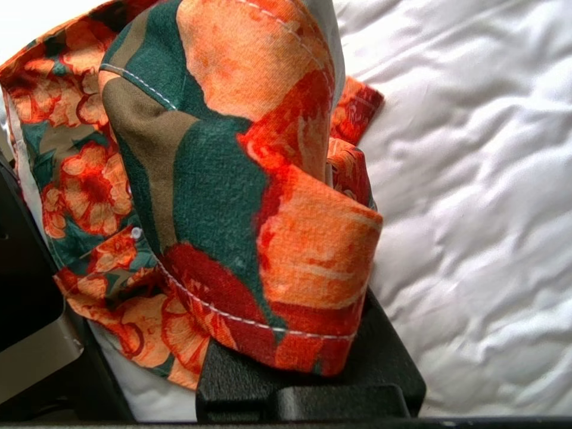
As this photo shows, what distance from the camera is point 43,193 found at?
0.454 m

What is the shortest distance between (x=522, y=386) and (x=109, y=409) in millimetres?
431

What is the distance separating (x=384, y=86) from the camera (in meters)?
0.398

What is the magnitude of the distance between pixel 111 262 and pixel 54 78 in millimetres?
229

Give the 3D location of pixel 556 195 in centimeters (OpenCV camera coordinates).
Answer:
(25.0, -1.7, 37.6)

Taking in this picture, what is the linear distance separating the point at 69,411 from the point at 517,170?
1.774 feet

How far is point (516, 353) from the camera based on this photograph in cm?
37.9

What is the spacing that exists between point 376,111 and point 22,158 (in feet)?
1.431

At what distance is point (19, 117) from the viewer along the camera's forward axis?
44.2 centimetres

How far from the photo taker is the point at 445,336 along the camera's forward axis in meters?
0.388

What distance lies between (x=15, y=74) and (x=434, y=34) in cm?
47.3

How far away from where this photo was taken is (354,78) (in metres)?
0.391

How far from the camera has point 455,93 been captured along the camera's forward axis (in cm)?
39.1

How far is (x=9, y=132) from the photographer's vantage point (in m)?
0.477

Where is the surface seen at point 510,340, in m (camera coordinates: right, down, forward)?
(0.212, 0.120, 0.380)

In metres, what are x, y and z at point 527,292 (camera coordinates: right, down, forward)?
(0.226, 0.073, 0.380)

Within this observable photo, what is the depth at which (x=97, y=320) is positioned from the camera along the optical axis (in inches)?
16.92

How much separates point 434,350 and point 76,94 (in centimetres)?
48.2
